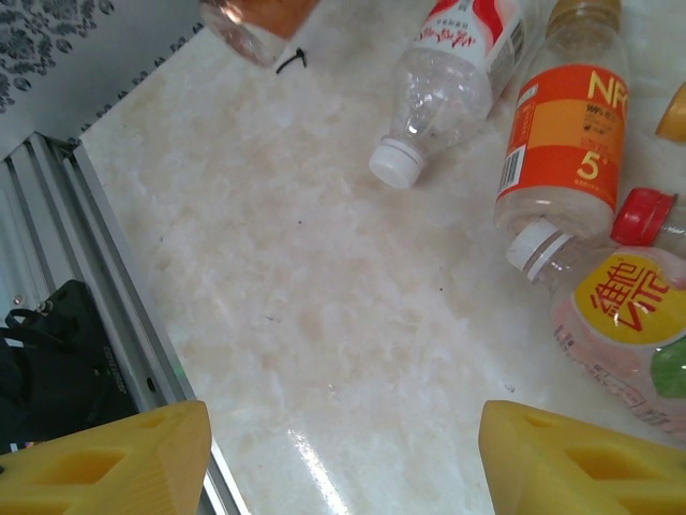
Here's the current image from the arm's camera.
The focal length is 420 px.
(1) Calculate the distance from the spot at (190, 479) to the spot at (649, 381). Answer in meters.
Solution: Straight line: 0.177 m.
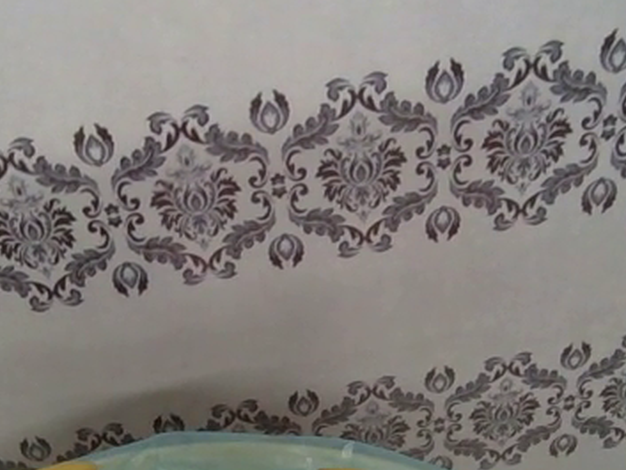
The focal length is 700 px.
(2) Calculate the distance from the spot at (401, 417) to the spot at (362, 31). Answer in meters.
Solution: Straight line: 0.174 m.
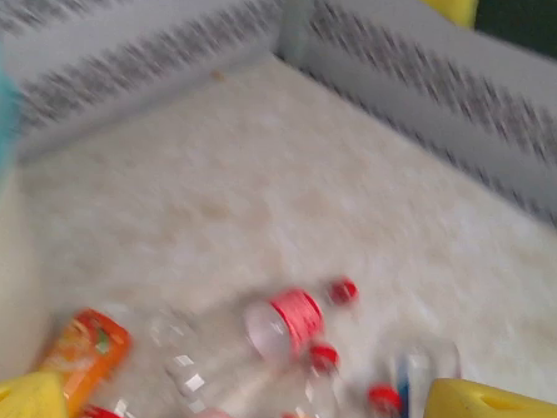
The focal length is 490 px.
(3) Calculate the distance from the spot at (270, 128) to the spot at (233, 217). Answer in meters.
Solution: Straight line: 0.195 m.
